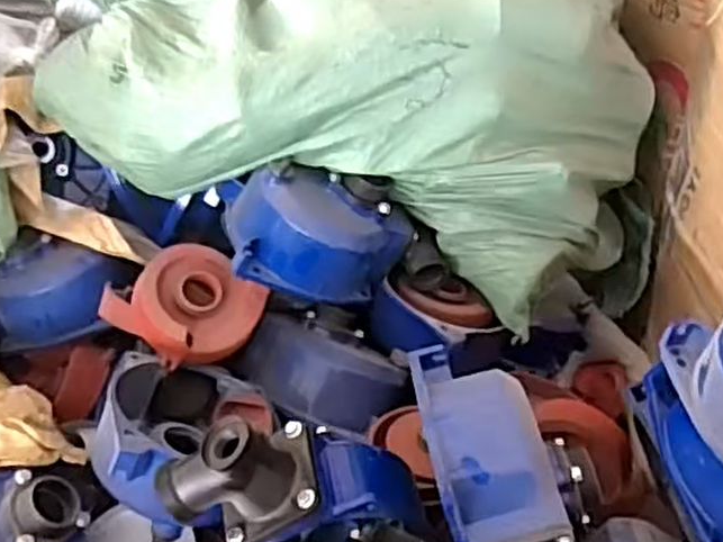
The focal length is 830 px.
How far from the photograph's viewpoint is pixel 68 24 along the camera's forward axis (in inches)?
48.71

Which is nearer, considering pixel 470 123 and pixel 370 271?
pixel 470 123

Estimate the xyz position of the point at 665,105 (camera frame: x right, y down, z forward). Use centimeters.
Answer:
(46.5, -25.4, 125.0)

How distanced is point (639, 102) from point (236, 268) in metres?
0.588

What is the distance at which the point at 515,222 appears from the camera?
1069mm

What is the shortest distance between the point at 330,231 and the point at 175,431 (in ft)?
0.976

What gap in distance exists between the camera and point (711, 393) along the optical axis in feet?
2.306

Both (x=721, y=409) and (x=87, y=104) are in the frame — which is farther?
(x=87, y=104)

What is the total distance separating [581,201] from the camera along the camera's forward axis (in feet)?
3.538

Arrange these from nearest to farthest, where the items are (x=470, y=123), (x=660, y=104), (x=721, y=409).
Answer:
1. (x=721, y=409)
2. (x=470, y=123)
3. (x=660, y=104)

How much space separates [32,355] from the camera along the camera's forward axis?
1.167 metres

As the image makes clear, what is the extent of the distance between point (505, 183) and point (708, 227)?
25.4cm

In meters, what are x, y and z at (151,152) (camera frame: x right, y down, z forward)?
(-0.251, -0.142, 1.000)

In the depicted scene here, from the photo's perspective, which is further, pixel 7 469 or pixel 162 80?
pixel 162 80

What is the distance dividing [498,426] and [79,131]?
67.1 centimetres

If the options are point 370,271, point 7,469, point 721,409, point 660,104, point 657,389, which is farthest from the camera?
point 660,104

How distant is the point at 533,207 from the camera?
105.2 centimetres

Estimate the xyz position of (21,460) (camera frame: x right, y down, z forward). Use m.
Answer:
(-0.362, 0.202, 0.898)

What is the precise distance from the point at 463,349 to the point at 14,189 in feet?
2.083

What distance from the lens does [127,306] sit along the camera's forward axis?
104.4 cm

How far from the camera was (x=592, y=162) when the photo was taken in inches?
41.50

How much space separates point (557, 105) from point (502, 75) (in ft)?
0.274

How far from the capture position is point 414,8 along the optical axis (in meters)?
0.968
